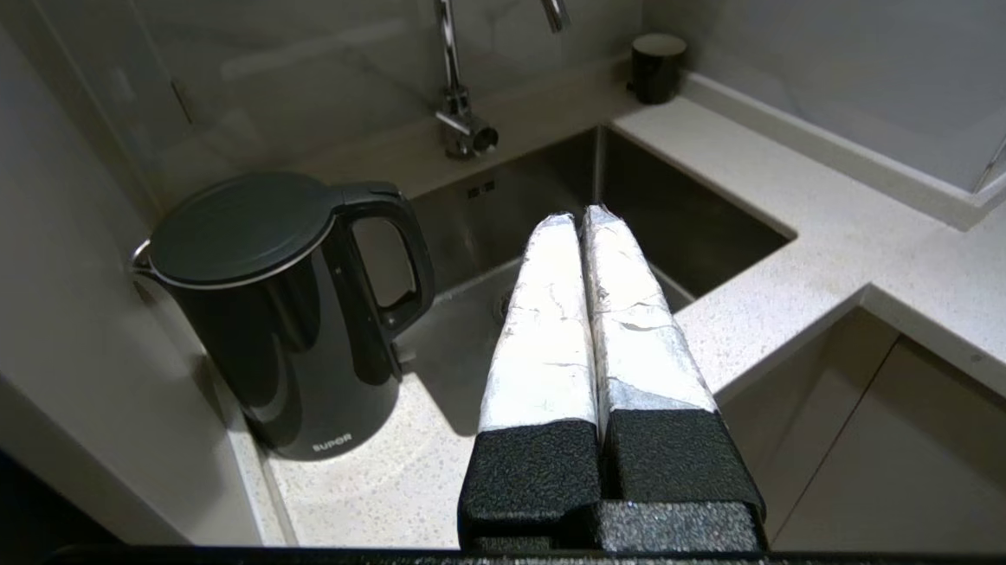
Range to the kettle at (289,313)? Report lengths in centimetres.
Approximately 40.8 centimetres
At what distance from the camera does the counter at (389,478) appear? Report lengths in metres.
Approximately 0.499 metres
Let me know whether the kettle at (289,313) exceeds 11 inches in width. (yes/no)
No
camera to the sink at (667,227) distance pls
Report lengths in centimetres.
Approximately 94.6 centimetres
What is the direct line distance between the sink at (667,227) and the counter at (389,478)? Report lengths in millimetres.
Approximately 623 millimetres
